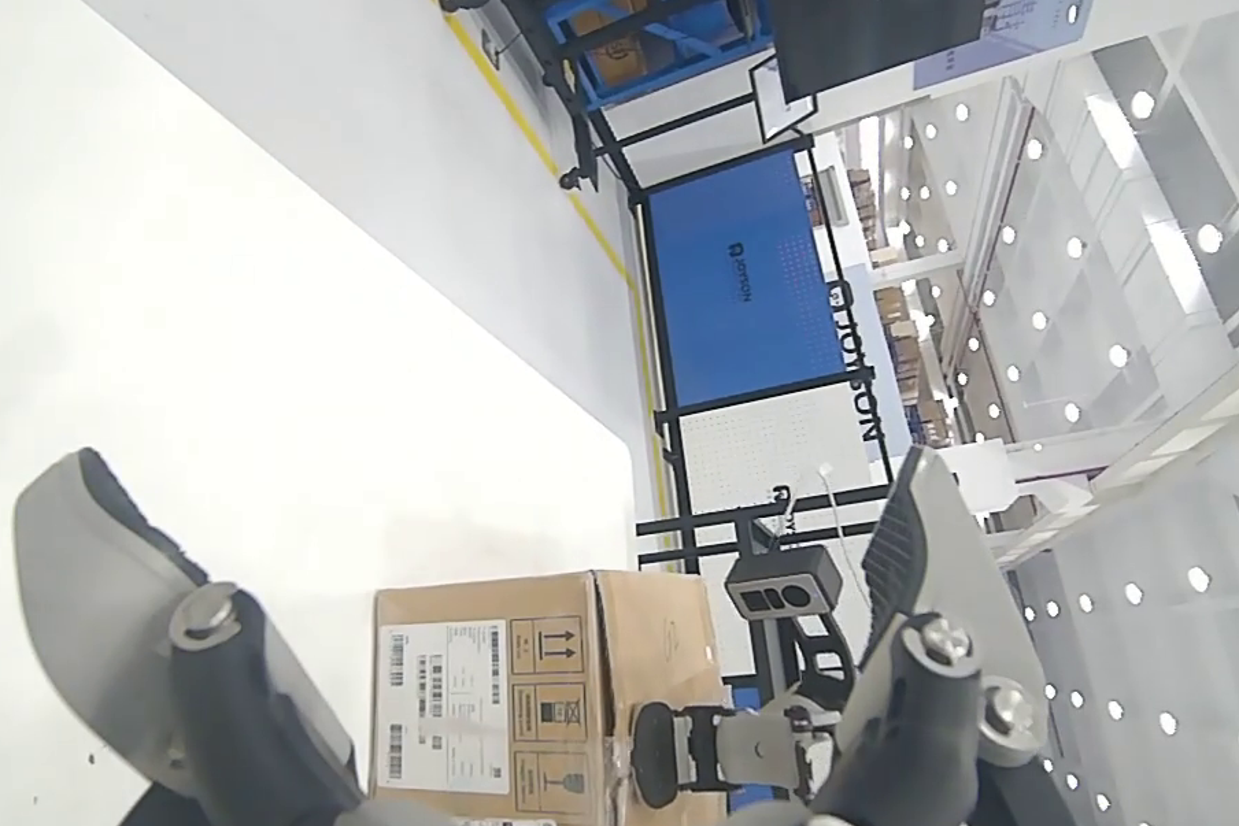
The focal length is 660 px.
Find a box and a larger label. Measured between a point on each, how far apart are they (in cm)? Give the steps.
Box: pixel (513, 689), depth: about 38.8 cm
Larger label: pixel (440, 674), depth: about 40.6 cm
Difference across the image: about 4.7 cm
Depth difference = 40.6 - 38.8 = 1.8 cm
Straight-line distance = sqrt(difference across the image^2 + depth difference^2) = sqrt(4.7^2 + 1.8^2) = 5.0 cm
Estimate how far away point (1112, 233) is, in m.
4.567
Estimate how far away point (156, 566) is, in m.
0.080
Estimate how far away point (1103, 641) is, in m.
5.410
